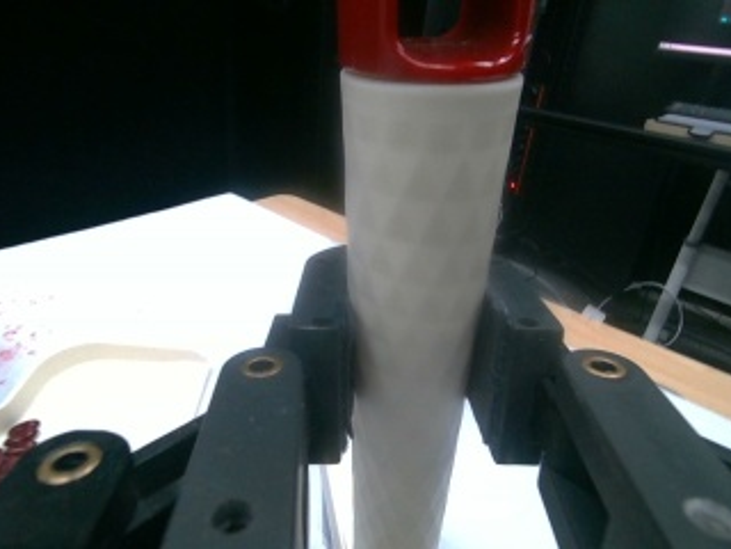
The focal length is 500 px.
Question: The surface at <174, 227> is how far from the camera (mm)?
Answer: Roughly 569 mm.

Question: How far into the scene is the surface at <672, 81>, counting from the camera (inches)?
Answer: 57.0 in or so.

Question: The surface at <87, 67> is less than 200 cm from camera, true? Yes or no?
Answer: yes

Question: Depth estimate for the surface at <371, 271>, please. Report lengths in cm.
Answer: About 8.0 cm.

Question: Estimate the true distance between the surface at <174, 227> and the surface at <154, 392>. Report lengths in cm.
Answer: About 27.9 cm, straight-line.

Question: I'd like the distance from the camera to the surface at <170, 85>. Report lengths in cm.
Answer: Looks like 122.6 cm.

